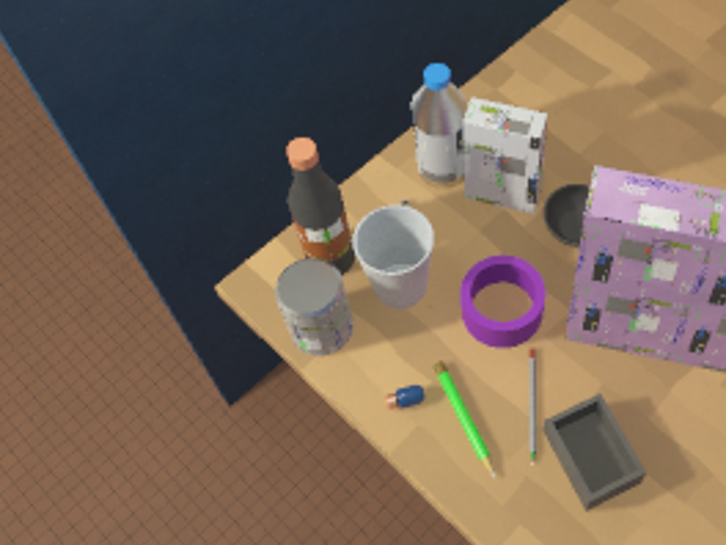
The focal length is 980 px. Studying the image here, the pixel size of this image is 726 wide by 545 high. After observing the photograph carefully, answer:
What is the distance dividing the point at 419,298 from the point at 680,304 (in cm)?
32.5

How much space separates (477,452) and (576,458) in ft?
0.359

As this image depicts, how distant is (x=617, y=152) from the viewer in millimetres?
1263

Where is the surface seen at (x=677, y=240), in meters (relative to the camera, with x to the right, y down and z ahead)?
(0.297, -0.029, 0.891)

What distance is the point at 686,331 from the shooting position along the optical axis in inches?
41.01

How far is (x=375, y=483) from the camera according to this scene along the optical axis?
1.987 metres

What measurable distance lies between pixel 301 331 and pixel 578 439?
33.2cm

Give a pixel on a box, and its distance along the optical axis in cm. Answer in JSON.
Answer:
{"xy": [683, 268], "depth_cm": 93.0}

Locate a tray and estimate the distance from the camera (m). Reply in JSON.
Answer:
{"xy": [592, 452], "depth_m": 1.075}

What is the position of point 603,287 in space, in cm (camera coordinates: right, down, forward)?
(25.5, 1.7, 101.0)

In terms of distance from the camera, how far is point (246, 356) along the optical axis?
2.006 metres

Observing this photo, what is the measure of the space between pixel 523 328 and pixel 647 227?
26.5 cm

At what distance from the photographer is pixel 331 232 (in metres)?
1.133

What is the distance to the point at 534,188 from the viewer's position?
3.869 feet

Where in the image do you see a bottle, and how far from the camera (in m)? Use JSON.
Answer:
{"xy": [438, 127], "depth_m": 1.150}

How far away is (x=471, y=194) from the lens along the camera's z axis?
124.0cm

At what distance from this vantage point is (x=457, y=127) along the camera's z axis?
3.811 feet
